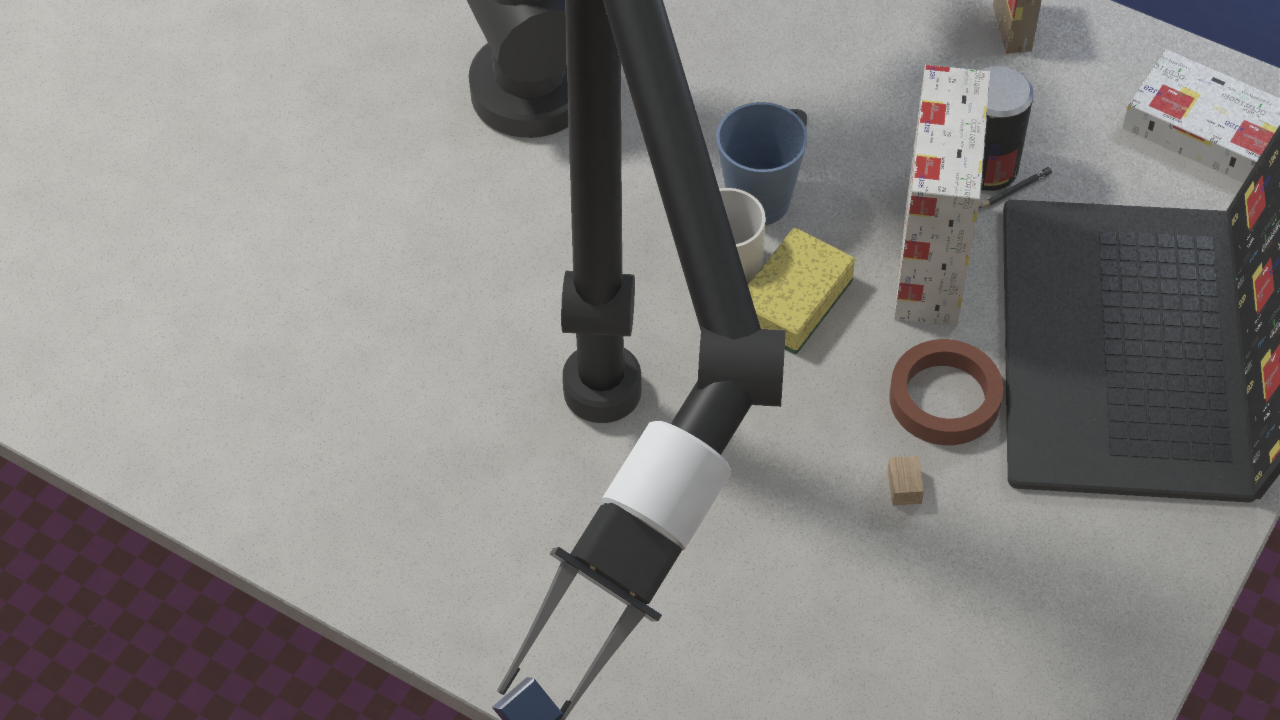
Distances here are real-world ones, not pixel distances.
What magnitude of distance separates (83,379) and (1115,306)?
99.7 cm

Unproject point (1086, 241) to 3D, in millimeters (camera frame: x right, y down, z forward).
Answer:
(441, -117, 2223)

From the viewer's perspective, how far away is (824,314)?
2.184 metres

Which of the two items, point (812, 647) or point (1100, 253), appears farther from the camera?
point (1100, 253)

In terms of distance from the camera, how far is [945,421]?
2090 millimetres

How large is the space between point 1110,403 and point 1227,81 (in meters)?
0.412

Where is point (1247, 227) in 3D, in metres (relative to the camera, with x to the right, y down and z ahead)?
(0.588, -0.128, 2.176)

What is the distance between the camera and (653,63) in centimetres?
164.7

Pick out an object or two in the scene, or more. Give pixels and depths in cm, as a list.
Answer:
- pencil [1017,187]: 226.9 cm
- laptop [1145,345]: 215.0 cm

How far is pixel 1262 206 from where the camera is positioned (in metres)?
2.144

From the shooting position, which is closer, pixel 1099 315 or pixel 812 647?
pixel 812 647

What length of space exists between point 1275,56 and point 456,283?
3.235ft

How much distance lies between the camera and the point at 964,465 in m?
2.091

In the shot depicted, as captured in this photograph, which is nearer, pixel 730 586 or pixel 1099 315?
pixel 730 586

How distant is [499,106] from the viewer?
2.303m

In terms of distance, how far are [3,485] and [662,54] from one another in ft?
5.624

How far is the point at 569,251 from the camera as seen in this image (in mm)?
2239

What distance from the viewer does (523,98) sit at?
230.8cm
